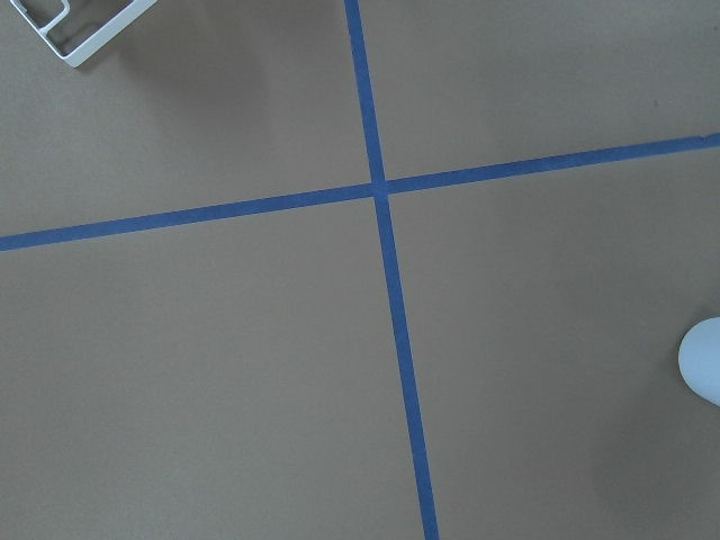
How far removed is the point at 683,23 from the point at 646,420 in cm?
28.7

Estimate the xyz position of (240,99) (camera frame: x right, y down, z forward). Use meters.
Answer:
(-0.086, -0.125, 0.376)

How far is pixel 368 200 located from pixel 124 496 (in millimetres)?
270

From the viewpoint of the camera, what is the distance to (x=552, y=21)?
14.84 inches

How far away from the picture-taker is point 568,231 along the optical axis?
14.63 inches

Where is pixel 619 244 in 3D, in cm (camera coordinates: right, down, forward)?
(18.3, -2.0, 37.1)

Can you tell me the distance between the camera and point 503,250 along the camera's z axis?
0.371 meters

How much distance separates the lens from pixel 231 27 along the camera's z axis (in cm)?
37.8

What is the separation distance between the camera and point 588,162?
37.3cm

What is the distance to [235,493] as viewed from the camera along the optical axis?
1.201 ft

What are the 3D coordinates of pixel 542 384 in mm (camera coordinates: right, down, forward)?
(128, 78, 368)

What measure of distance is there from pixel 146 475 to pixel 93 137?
0.797 feet

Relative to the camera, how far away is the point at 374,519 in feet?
1.198

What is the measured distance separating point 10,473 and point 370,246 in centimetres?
30.0

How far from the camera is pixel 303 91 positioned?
1.233 ft

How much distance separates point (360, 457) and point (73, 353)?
0.706ft

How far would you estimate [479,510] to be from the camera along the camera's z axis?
0.365m

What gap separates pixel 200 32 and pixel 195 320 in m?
0.208
